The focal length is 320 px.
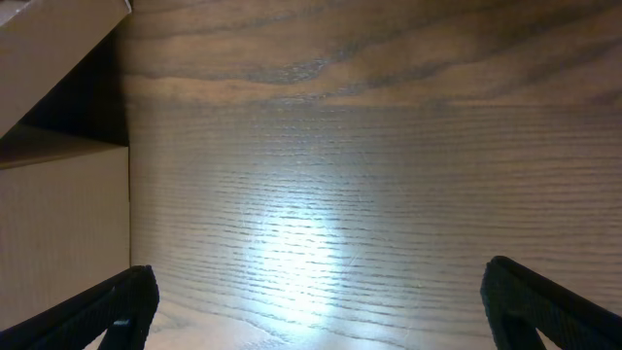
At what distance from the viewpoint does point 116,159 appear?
237 millimetres

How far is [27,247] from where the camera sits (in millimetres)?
186

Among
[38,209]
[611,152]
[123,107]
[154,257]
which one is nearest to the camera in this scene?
[611,152]

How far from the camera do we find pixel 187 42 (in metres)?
0.210

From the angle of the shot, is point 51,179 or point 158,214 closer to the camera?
point 51,179

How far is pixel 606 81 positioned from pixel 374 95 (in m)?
0.113

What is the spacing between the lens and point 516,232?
18.1cm

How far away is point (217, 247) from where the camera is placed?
0.242 metres

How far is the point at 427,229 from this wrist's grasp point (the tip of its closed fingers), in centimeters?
12.4

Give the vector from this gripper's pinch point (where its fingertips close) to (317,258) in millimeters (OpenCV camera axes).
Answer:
(7, 24, 125)

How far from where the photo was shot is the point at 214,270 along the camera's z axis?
248 millimetres

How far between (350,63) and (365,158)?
0.189ft

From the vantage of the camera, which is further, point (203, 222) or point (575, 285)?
point (203, 222)

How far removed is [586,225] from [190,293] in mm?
274

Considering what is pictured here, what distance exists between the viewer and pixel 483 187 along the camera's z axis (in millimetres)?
180

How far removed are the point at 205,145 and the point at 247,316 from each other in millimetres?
138

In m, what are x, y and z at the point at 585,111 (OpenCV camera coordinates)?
(0.142, -0.032, 0.159)

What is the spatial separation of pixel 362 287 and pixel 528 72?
0.160 metres

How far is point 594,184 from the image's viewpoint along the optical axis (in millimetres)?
165

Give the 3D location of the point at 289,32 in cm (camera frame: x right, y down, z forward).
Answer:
(-1.2, -8.6, 19.1)

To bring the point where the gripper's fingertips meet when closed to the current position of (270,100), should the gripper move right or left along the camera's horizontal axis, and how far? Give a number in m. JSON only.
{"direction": "left", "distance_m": 0.024}

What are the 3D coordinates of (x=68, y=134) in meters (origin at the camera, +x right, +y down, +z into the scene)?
(-0.195, -0.032, 0.255)

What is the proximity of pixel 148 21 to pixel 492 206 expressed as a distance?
9.90 inches

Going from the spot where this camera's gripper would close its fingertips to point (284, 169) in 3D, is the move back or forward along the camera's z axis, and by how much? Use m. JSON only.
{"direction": "forward", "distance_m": 0.118}

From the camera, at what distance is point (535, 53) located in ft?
0.524

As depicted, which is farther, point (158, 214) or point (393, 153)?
point (158, 214)

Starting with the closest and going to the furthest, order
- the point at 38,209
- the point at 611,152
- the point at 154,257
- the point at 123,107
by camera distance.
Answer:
the point at 611,152 < the point at 38,209 < the point at 123,107 < the point at 154,257
